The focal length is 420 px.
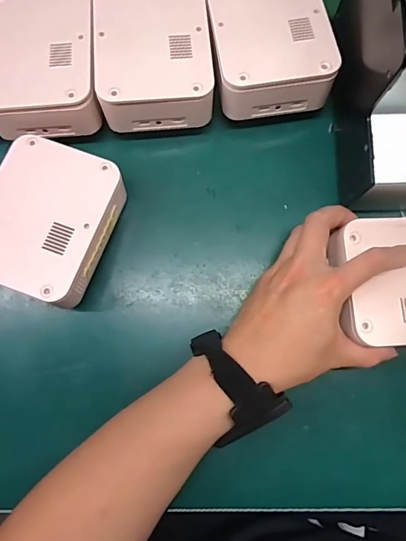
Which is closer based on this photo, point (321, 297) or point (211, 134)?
point (321, 297)

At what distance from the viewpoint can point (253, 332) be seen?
12.01 inches

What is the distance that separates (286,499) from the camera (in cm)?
37.7

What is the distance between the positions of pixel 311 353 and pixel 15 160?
283mm

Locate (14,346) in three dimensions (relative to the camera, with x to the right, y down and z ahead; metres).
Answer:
(-0.168, 0.068, 0.374)

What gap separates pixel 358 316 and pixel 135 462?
0.19 m

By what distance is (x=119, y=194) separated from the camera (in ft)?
1.20

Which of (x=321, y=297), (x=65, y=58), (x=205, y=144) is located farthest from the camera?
(x=205, y=144)

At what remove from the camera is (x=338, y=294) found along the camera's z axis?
0.967 feet

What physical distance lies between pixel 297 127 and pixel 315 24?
0.09 m

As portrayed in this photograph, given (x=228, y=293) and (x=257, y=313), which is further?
(x=228, y=293)

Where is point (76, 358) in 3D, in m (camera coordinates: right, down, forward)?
(-0.116, 0.081, 0.382)

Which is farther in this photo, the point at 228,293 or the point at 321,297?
the point at 228,293

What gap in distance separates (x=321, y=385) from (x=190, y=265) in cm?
15.7

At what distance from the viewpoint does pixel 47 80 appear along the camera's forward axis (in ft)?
1.13

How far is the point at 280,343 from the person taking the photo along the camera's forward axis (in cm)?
29.1

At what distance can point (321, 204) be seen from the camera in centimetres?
38.3

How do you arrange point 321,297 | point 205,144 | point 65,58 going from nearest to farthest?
1. point 321,297
2. point 65,58
3. point 205,144

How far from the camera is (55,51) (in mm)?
352

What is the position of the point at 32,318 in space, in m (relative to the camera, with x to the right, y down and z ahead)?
(-0.153, 0.043, 0.375)

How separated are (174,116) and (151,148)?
45mm

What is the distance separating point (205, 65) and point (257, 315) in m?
0.21

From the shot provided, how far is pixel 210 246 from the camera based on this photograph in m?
0.39
